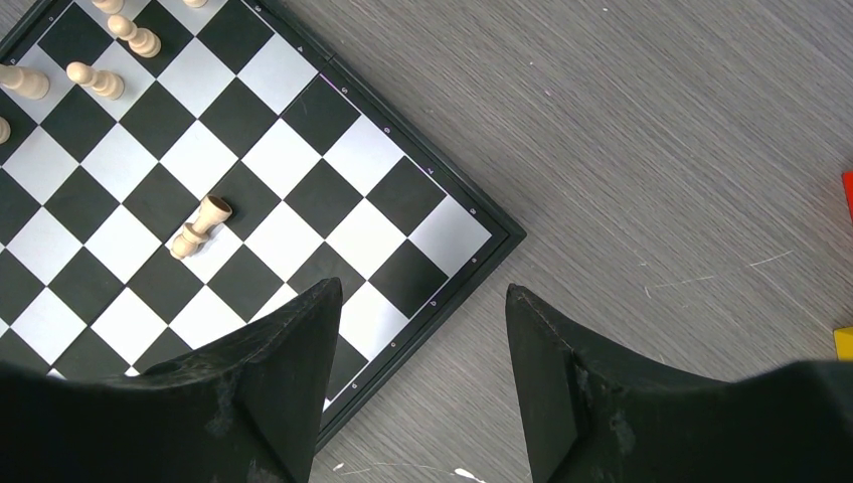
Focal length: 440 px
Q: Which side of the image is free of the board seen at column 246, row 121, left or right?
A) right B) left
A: A
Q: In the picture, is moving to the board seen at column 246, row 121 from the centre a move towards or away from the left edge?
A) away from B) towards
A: B
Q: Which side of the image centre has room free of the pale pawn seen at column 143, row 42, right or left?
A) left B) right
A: B
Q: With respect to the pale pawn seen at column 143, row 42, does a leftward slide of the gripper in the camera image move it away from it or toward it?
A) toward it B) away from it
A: A
